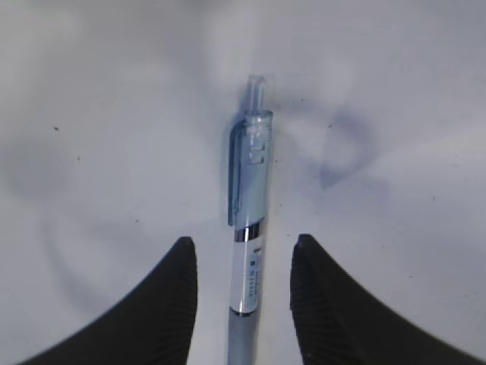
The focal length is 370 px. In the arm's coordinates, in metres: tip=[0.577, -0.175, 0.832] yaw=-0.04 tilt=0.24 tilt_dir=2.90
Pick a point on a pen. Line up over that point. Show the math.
Pen: at (250, 138)
Where the gripper would land: (254, 209)
Error right in the image: about -0.003 m
Error up in the image: about 0.028 m
Image right, in the arm's axes = (cos(yaw), sin(yaw)) = (cos(-0.04), sin(-0.04)) = (0.999, -0.040)
Image up, in the arm's axes = (-sin(yaw), cos(yaw)) = (0.040, 0.999)
Move = error right * image right + error up * image up = -0.003 * (0.999, -0.040) + 0.028 * (0.040, 0.999) = (-0.002, 0.028) m
Goal = tip + move = (0.577, -0.175) + (-0.002, 0.028) = (0.575, -0.147) m
Distance to move = sqrt((-0.002)^2 + 0.028^2) = 0.028 m
Lined up to begin with (within 0.02 m)? 0.028 >= 0.02, so no
